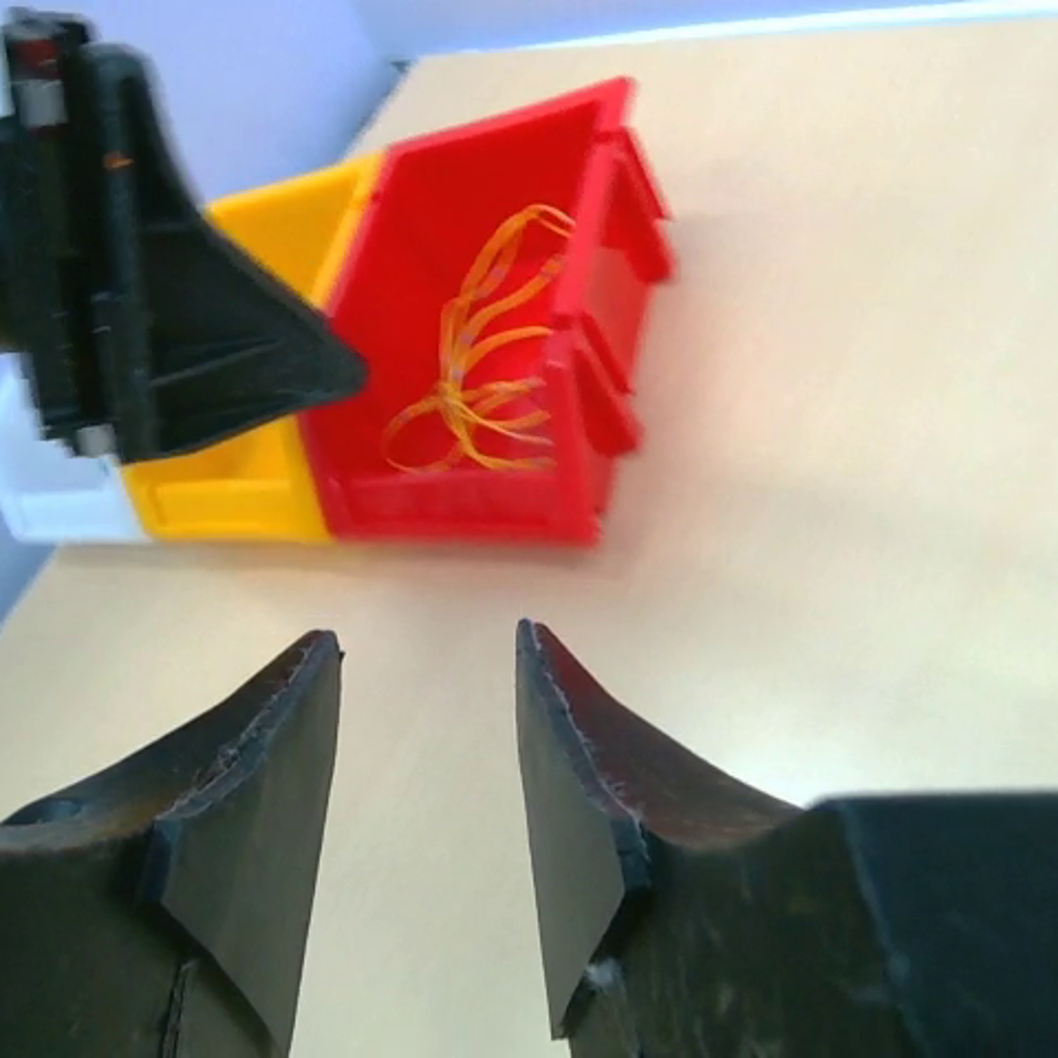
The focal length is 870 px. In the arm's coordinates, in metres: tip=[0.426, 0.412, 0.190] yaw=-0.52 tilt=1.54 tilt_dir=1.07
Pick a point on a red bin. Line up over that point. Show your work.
Red bin: at (598, 265)
Spot straight below the gripper: (697, 885)
Gap right in the picture ≈ 0.021 m (measured in the arm's xy plane; from this camera angle, the point appears left of the landing spot)
Gap up in the picture ≈ 0.196 m
Picture right, in the arm's axes = (cos(yaw), sin(yaw)) = (cos(-0.52), sin(-0.52)) = (0.868, -0.497)
Picture up, in the arm's axes = (-sin(yaw), cos(yaw)) = (0.497, 0.868)
Move = gap right × picture right + gap up × picture up = 0.021 × (0.868, -0.497) + 0.196 × (0.497, 0.868) = (0.116, 0.160) m
Goal = tip + move = (0.426, 0.412) + (0.116, 0.160) = (0.542, 0.572) m
Length of the move = √(0.116² + 0.160²) = 0.198 m
Lined up to begin with (within 0.02 m)? 0.198 ≥ 0.02, so no
